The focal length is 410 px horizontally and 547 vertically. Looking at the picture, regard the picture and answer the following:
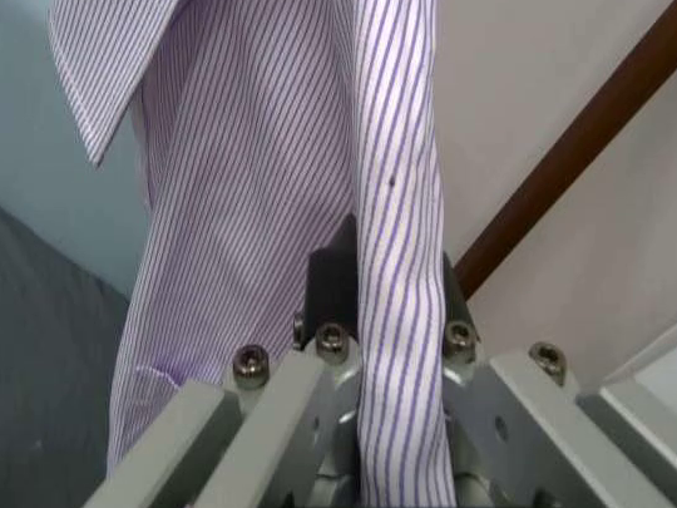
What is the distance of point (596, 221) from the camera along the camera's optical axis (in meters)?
0.696

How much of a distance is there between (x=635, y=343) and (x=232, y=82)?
0.876m

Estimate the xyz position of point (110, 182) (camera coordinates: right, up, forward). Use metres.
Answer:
(-0.417, 0.098, 0.732)

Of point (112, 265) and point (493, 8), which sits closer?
point (493, 8)

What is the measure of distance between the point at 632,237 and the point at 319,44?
28.90 inches

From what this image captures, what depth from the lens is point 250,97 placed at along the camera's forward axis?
0.162 m

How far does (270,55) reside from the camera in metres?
0.156

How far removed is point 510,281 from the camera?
0.793 metres

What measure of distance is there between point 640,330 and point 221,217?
850mm

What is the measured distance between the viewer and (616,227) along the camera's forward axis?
0.688 m

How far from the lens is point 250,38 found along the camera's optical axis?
0.512 ft

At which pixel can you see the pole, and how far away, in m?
(611, 113), 0.553 m

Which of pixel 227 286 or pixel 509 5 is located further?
pixel 509 5

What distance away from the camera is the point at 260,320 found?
192 millimetres

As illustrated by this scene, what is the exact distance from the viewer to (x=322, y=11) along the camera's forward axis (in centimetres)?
15.1

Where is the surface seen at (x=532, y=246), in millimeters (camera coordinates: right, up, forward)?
(355, 11, 749)

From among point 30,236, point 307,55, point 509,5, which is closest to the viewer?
point 307,55

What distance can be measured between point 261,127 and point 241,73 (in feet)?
0.058
